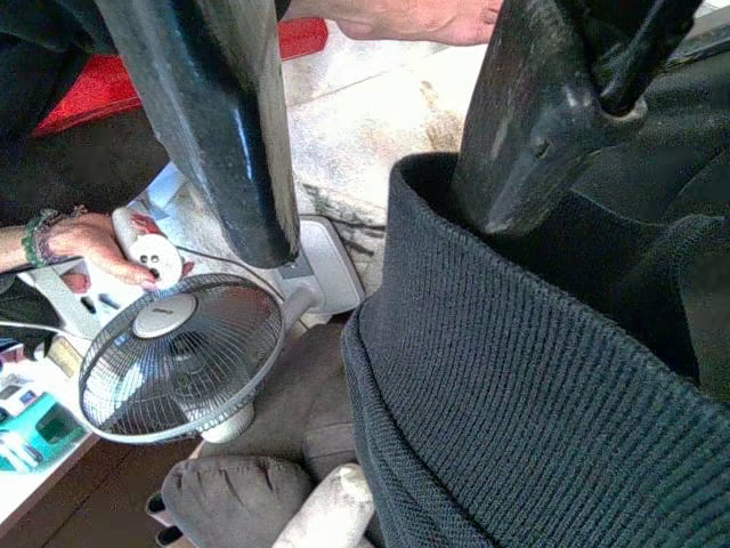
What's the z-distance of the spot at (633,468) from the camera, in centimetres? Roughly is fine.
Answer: 7
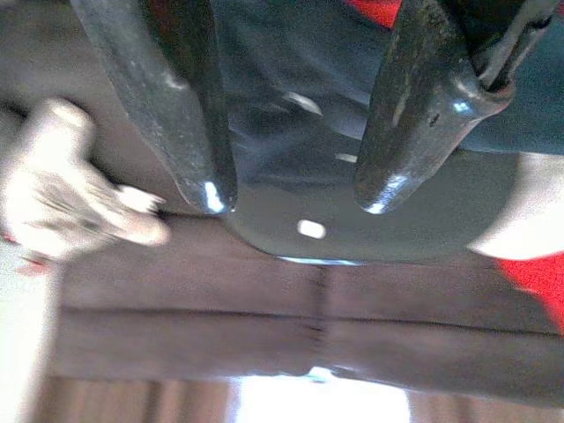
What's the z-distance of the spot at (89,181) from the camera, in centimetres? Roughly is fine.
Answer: 79
